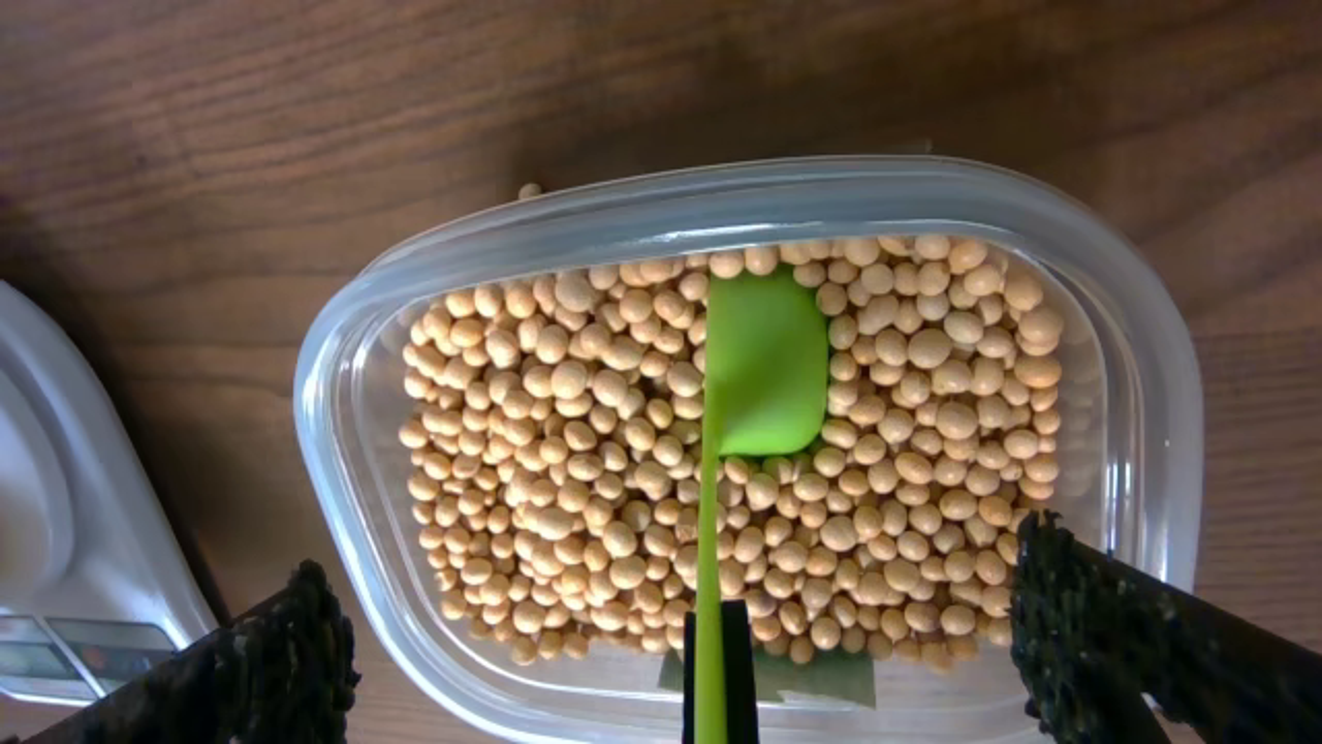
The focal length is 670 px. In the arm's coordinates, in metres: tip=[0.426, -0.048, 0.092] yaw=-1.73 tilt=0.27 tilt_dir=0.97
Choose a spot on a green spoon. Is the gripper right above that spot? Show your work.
Green spoon: pixel (765, 404)
Where the gripper would land: (714, 461)
Offset right in the picture ≈ 0.011 m
Offset up in the picture ≈ 0.015 m
Picture right, in the arm's axes = (cos(yaw), sin(yaw)) = (cos(-1.73), sin(-1.73)) = (-0.159, -0.987)
Picture up, in the arm's axes = (-sin(yaw), cos(yaw)) = (0.987, -0.159)
Move = offset right × picture right + offset up × picture up = 0.011 × (-0.159, -0.987) + 0.015 × (0.987, -0.159) = (0.013, -0.013) m
New position = tip + move = (0.426, -0.048) + (0.013, -0.013) = (0.439, -0.061) m
Length of the move = √(0.013² + (-0.013)²) = 0.018 m
Lined up (within 0.02 m)? 0.018 < 0.02, so yes
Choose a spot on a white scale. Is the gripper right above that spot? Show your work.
White scale: pixel (104, 606)
Where the gripper would land: (714, 461)
Offset right in the picture ≈ -0.252 m
Offset up in the picture ≈ -0.114 m
Picture right, in the arm's axes = (cos(yaw), sin(yaw)) = (cos(-1.73), sin(-1.73)) = (-0.159, -0.987)
Picture up, in the arm's axes = (-sin(yaw), cos(yaw)) = (0.987, -0.159)
Move = offset right × picture right + offset up × picture up = -0.252 × (-0.159, -0.987) + (-0.114) × (0.987, -0.159) = (-0.072, 0.267) m
New position = tip + move = (0.426, -0.048) + (-0.072, 0.267) = (0.354, 0.219) m
Length of the move = √((-0.072)² + 0.267²) = 0.277 m
Lined up (within 0.02 m)? 0.277 ≥ 0.02, so no
